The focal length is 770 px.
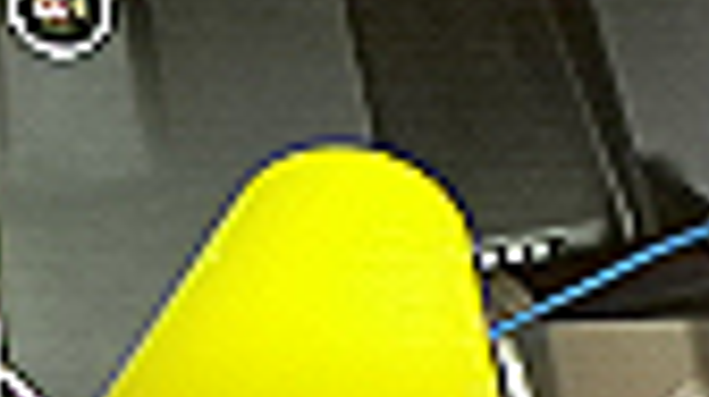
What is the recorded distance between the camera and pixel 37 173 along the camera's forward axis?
18.05 inches

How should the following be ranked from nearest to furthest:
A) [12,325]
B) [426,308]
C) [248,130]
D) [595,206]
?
[426,308] → [12,325] → [248,130] → [595,206]

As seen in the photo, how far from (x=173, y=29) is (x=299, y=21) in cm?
8.6

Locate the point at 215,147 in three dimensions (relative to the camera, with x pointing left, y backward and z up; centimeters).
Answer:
(8.9, -49.0, 3.2)

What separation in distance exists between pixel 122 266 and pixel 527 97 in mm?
313

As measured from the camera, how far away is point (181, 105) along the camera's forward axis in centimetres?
49.1

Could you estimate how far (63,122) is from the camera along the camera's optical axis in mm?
468

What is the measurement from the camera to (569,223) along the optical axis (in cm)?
56.0

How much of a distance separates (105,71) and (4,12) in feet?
0.22

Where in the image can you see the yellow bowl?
(299, 375)

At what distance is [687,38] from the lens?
59.1 centimetres

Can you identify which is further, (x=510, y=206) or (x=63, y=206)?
(x=510, y=206)

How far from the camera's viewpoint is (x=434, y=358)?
0.12 metres

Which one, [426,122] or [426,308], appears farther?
[426,122]

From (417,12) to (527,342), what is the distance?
0.29 m

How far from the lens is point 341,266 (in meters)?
0.14

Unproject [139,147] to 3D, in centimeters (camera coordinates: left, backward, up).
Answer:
(13.4, -47.8, 3.2)

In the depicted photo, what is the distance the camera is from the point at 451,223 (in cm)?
16.5
